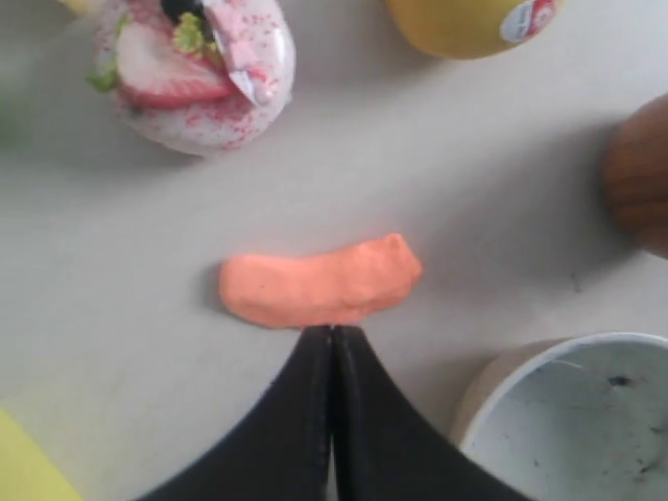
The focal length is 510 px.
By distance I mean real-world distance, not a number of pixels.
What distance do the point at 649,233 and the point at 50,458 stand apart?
0.26m

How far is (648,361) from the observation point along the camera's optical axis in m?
0.21

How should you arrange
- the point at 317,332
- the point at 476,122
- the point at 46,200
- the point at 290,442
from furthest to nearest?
the point at 476,122 > the point at 46,200 > the point at 317,332 > the point at 290,442

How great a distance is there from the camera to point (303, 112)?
218 mm

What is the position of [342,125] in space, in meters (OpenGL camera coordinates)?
(0.005, 0.044, -0.221)

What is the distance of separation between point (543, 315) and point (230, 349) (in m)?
0.15

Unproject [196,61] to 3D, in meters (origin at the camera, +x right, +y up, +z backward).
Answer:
(-0.042, 0.052, -0.162)

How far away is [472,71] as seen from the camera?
0.23 m

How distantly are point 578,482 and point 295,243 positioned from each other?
17.6 centimetres

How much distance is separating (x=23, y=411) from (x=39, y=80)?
0.14 meters

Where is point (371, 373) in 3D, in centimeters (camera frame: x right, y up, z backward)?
(0.7, -2.6, -9.3)

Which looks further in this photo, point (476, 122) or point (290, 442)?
point (476, 122)

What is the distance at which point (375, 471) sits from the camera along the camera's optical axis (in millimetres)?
64

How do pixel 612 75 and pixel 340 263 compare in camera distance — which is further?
pixel 612 75

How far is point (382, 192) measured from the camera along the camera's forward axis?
0.743ft

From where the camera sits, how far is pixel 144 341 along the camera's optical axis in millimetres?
219

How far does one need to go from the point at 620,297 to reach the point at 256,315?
0.569 ft

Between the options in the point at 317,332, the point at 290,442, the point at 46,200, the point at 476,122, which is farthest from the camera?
the point at 476,122

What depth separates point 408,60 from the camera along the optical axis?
0.730ft

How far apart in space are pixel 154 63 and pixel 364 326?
13.8 centimetres

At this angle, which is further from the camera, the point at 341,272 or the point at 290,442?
the point at 341,272

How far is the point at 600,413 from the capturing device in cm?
24.2

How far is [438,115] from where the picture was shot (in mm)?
227
